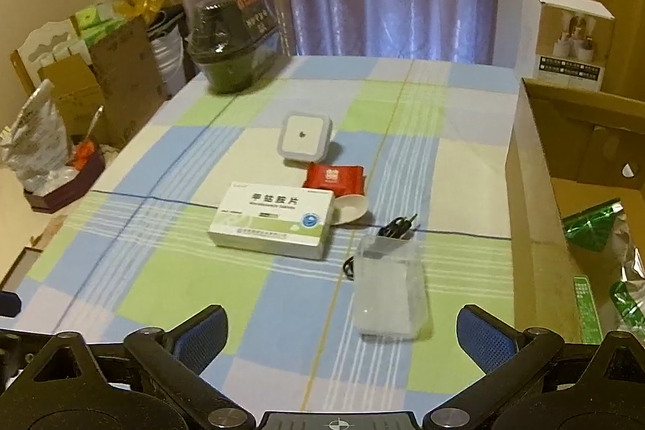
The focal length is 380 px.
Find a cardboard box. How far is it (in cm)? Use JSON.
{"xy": [566, 34], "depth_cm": 45.5}
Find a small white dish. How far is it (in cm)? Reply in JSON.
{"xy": [349, 208], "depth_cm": 41.0}
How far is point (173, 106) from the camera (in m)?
0.648
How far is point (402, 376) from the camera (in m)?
0.281
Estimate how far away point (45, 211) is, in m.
0.910
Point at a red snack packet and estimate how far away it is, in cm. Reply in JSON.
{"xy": [343, 180], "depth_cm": 43.1}
